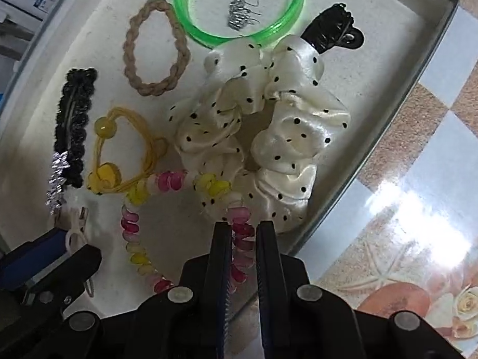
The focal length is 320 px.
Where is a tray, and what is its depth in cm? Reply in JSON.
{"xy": [403, 12], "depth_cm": 15.9}
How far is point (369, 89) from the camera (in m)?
0.164
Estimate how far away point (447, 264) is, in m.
0.148
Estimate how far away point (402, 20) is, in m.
0.159
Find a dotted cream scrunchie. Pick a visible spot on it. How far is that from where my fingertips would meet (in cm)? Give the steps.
Where the fingertips would meet: pixel (243, 240), depth ≈ 12.9 cm
Dotted cream scrunchie: pixel (244, 77), depth ≈ 12.5 cm
Forward = object depth - fingertip depth = 12.5 - 12.9 = -0.4 cm
Right of the fingertips ≈ 0.0 cm
Down from the fingertips ≈ -6.6 cm
Total distance = √(forward² + right² + down²) = √((-0.4)² + 0.0² + (-6.6)²) = 6.6 cm
